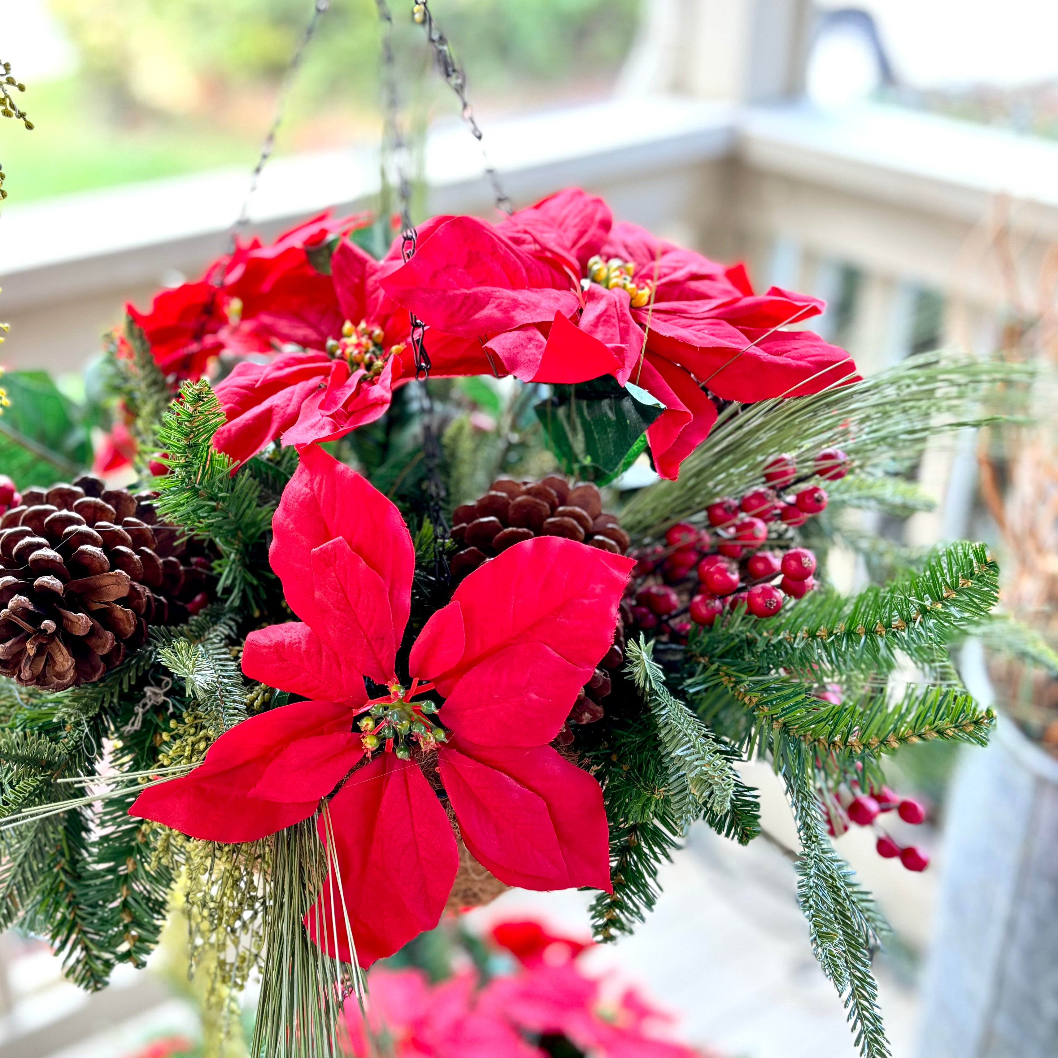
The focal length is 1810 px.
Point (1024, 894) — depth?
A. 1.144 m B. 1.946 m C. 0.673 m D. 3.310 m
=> A
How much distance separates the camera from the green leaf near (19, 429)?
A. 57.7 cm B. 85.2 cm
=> B
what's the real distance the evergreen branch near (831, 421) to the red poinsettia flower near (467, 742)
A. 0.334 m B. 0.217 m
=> B
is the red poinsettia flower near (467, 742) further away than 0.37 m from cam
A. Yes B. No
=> A
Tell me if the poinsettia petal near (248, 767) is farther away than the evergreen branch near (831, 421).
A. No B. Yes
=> A
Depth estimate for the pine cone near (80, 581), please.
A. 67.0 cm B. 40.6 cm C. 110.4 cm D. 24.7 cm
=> A
